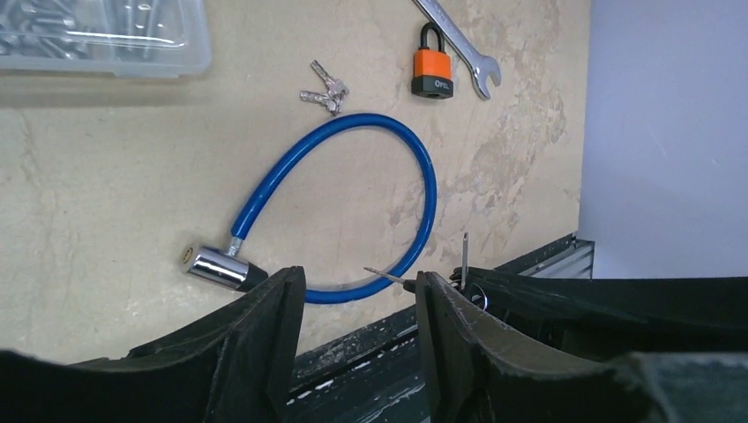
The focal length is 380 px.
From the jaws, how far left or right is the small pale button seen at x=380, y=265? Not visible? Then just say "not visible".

not visible

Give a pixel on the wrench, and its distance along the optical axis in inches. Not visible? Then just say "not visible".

x=459, y=40, 16.2 inches

